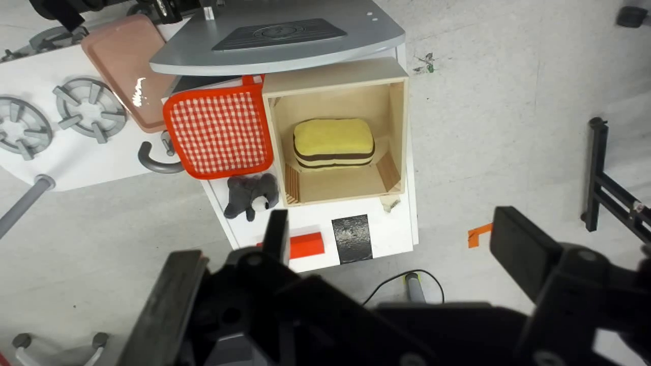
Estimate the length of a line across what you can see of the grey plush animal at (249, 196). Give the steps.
Actual size ~ 5.2 cm
Edges: (247, 176), (253, 219)
Size in pixels = sqrt((253 - 247)**2 + (219 - 176)**2) = 43 px
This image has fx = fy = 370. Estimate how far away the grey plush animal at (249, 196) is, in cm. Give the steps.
Depth = focal length * actual size / size in pixels = 370 * 5.2 / 43 = 44.7 cm
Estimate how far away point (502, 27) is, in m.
1.161
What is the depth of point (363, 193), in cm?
40.7
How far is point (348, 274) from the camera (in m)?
1.773
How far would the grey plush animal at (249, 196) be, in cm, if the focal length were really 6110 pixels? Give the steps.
Depth = focal length * actual size / size in pixels = 6110 * 5.2 / 43 = 738.9 cm
